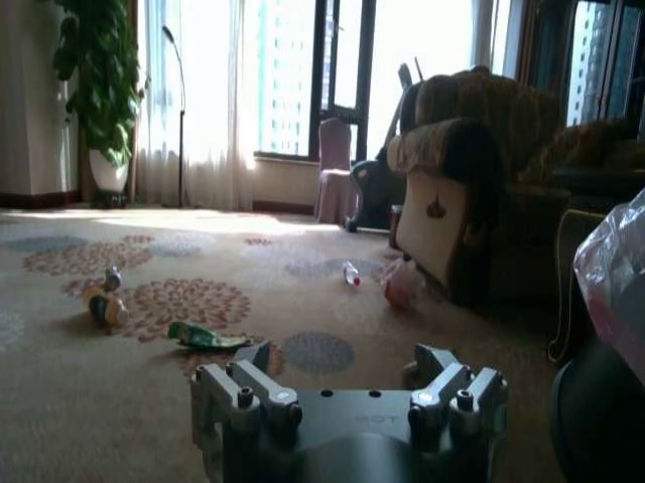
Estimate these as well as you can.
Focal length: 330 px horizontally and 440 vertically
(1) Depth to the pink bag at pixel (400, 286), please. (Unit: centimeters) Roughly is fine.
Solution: It's 142 cm away.
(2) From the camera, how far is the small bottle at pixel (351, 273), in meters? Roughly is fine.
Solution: Looks like 1.71 m.
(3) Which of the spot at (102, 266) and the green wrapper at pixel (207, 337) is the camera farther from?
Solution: Farther: the spot at (102, 266)
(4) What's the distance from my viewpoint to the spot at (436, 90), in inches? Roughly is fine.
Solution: 79 in or so.
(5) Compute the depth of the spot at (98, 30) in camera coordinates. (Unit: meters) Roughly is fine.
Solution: Maybe 2.84 m.
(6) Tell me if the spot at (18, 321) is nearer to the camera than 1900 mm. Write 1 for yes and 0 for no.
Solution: 1
